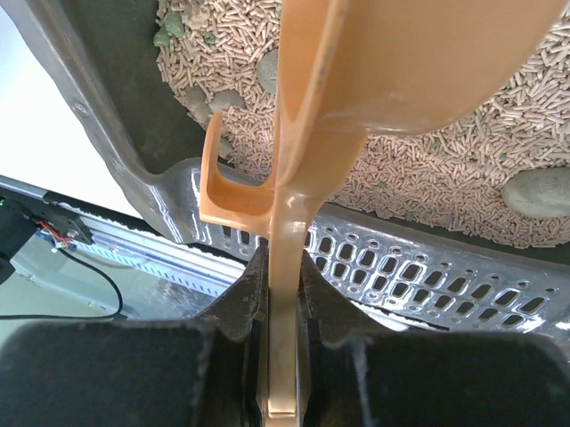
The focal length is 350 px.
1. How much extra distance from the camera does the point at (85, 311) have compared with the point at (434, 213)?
about 71.0 cm
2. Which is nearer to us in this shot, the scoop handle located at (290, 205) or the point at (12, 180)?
the scoop handle located at (290, 205)
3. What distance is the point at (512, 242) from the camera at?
about 19.8 cm
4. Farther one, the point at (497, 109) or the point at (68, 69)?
the point at (497, 109)
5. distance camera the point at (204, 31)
about 14.4 cm
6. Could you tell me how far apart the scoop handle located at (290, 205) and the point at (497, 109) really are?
about 10.6 cm
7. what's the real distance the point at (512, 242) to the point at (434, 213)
about 4.7 cm
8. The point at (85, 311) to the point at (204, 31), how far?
about 97.9 cm
